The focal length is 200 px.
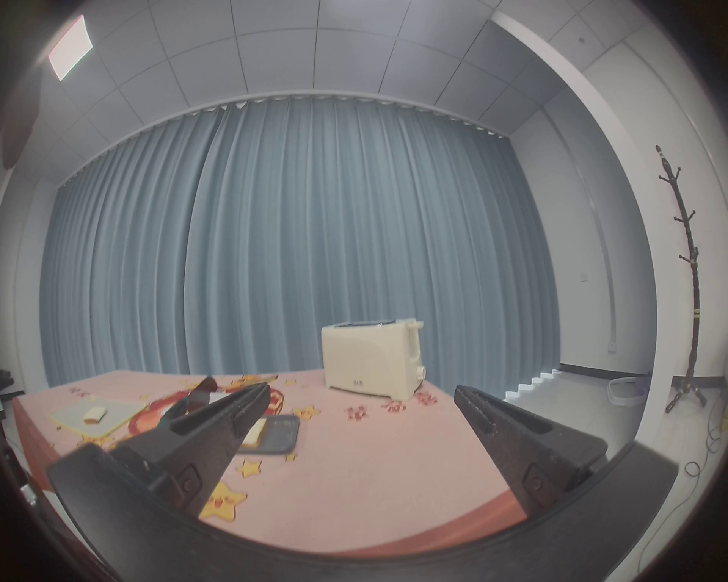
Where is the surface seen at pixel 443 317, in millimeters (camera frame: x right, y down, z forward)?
(563, 183, 1318)

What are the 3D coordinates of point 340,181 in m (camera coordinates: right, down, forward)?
(-0.157, -0.768, 1.259)

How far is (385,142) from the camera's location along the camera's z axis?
1381 millimetres

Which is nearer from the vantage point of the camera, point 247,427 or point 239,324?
point 247,427

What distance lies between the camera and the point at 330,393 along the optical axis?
442mm

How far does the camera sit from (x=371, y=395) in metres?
0.417

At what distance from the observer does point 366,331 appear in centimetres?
41.9

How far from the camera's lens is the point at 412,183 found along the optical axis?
1.386 metres

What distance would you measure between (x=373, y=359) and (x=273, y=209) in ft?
3.856

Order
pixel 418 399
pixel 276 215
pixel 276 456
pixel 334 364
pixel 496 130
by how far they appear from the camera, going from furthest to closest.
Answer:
pixel 496 130 → pixel 276 215 → pixel 334 364 → pixel 418 399 → pixel 276 456

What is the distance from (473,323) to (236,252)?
1.733 meters

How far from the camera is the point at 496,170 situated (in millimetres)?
1606

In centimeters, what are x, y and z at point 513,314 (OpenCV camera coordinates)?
(129.7, 19.6, 144.9)

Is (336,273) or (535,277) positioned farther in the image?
(535,277)

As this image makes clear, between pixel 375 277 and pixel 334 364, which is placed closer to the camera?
pixel 334 364

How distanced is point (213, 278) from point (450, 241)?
1643mm

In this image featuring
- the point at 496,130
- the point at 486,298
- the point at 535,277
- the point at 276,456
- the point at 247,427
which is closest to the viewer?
the point at 247,427

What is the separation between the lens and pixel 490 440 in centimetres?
6.4

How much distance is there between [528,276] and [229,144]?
9.241ft

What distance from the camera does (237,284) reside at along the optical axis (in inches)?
42.86

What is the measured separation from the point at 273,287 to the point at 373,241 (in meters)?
0.690

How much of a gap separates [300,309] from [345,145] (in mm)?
1285

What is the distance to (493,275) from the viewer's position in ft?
4.687
